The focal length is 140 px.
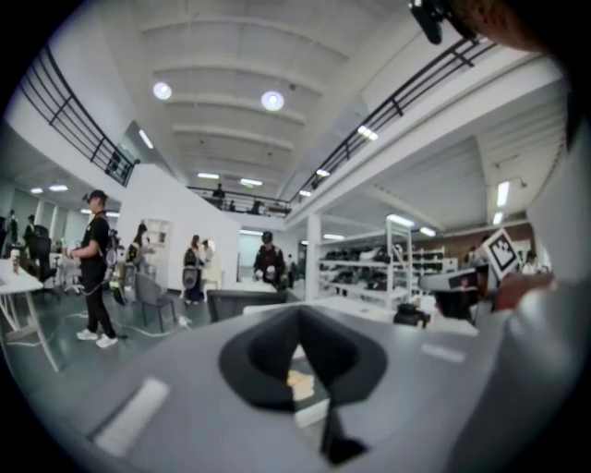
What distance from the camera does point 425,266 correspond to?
15.637ft

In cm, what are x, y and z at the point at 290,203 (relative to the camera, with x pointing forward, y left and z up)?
(602.1, 28.1, 148.6)

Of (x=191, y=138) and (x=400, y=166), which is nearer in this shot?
(x=400, y=166)

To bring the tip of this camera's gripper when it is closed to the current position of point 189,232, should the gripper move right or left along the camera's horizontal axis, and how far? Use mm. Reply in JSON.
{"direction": "left", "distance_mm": 2797}

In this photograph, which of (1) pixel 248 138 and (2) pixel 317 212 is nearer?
(2) pixel 317 212

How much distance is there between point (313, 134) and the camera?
12.953 feet

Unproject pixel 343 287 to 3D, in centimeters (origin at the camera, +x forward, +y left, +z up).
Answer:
(223.2, -80.4, -86.2)

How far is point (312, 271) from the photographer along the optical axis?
3239 mm

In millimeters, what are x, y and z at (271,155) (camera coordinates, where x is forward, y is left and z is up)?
(6017, 1181, 3894)

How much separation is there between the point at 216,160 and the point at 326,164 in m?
5.72

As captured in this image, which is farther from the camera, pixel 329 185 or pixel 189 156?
pixel 189 156

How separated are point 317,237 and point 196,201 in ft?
11.08

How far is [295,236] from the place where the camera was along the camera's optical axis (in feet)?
22.00

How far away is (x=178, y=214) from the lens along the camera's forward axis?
3.01 meters

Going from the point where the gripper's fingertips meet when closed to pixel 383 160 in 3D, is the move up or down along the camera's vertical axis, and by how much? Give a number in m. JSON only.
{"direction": "up", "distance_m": 1.065}

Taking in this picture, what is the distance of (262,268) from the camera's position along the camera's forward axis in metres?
2.17

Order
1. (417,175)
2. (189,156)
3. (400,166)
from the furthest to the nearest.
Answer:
1. (189,156)
2. (417,175)
3. (400,166)

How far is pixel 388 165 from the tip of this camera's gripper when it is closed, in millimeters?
2016

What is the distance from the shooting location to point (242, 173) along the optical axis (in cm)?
713.8

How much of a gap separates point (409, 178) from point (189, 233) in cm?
509.7

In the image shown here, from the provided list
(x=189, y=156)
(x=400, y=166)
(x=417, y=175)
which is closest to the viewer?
(x=400, y=166)

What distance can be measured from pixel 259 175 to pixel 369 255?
7.48 m

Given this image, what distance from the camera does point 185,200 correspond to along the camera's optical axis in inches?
122.46

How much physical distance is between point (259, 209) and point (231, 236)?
8.739ft

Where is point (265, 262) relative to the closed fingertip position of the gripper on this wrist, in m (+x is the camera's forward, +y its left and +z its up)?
(2.064, 0.508, -0.355)

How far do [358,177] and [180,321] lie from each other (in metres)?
3.61

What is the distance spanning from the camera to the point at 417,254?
5.09m
